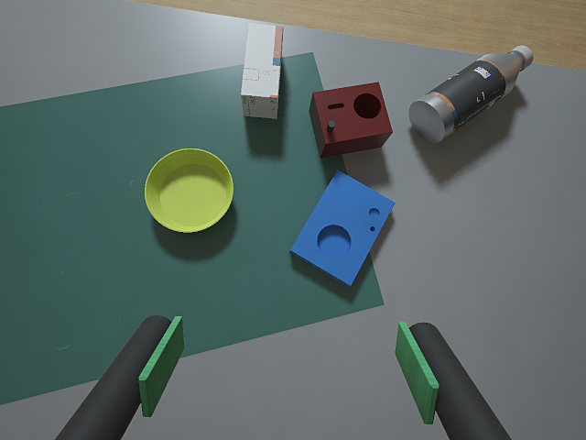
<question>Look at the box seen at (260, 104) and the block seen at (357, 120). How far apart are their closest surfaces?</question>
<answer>1.6 in.</answer>
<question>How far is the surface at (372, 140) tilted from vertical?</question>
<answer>0°.</answer>
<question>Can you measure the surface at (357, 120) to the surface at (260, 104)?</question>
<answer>4.6 in.</answer>
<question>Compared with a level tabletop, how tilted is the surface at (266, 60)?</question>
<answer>0°.</answer>
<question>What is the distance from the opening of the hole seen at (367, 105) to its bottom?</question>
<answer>1.4 in.</answer>
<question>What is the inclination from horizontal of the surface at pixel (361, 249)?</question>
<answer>0°.</answer>
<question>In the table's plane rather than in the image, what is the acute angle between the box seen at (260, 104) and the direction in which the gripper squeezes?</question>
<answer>88°.</answer>
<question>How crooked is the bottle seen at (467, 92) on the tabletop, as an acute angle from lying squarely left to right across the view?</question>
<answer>35°.</answer>
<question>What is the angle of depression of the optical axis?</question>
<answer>78°.</answer>
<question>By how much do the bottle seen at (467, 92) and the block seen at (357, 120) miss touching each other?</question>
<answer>1.6 in.</answer>
